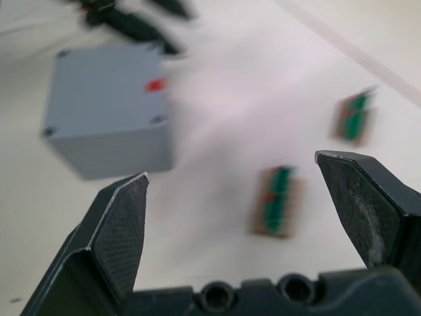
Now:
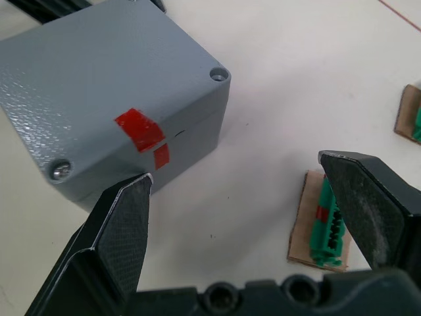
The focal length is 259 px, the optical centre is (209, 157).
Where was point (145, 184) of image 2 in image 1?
on the gripper
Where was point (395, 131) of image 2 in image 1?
[329, 138]
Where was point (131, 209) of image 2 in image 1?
on the gripper
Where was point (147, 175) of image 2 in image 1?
on the gripper
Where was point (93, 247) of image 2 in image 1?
on the gripper
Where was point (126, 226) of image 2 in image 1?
on the gripper
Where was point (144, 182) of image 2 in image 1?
on the gripper
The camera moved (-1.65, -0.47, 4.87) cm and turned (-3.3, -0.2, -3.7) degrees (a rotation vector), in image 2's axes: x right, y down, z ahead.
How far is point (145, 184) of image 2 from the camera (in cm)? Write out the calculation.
Same point in image 1: it moves with the camera, so can't triangulate
Depth by eye ≈ 9.8 cm
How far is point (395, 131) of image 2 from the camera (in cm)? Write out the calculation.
Same point in image 1: (329, 138)
Lens distortion: small
With the camera's turn undone = (329, 138) rotated by (3.3, 0.2, 3.7) degrees = (332, 131)
Disparity in x = 332 - 395 = -63 px
Pixels from centre = 332 - 209 = 123 px
Depth = (focal length · move right - pixels from centre · move ahead) / disparity = (259 · (-1.65) - 123 · 4.87) / (-63) = (-427.35 - 599.01) / (-63) = -1026.36 / (-63) = 16.3 cm
